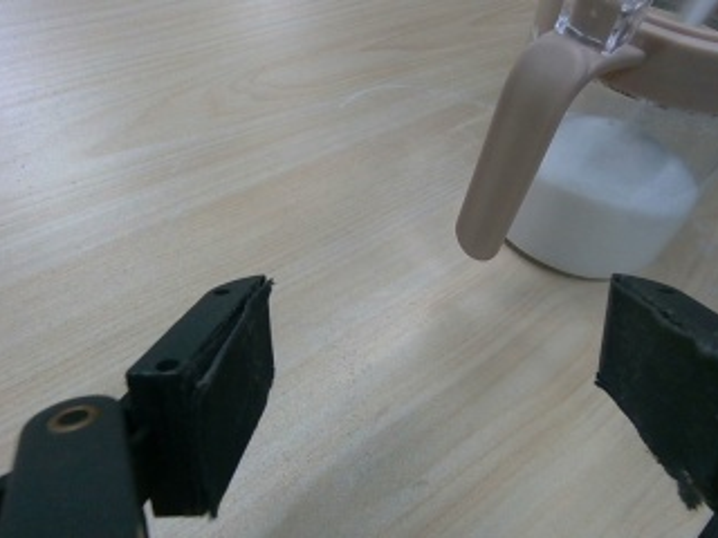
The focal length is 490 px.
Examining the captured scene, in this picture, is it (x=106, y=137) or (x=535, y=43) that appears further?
(x=106, y=137)

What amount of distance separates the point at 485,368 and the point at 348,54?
20.6cm

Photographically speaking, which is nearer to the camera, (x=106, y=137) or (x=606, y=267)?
(x=606, y=267)

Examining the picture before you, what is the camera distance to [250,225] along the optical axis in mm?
195

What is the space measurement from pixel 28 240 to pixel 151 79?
111 mm

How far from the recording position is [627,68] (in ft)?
0.40

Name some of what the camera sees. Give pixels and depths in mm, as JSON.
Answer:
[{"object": "jug", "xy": [642, 144], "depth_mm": 140}]

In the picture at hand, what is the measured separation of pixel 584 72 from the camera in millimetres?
112

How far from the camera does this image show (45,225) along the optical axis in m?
0.19

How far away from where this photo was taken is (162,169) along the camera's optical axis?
21.2cm

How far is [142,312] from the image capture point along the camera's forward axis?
0.550 ft

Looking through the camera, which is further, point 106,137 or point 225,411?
point 106,137

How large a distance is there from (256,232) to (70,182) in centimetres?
7.9

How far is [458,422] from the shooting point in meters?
0.15

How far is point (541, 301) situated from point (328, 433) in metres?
0.09

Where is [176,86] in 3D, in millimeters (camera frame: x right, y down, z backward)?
(-91, -92, -252)

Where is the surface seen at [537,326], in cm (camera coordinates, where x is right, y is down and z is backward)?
(6.5, 2.1, -17.1)

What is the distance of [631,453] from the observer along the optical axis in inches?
5.63
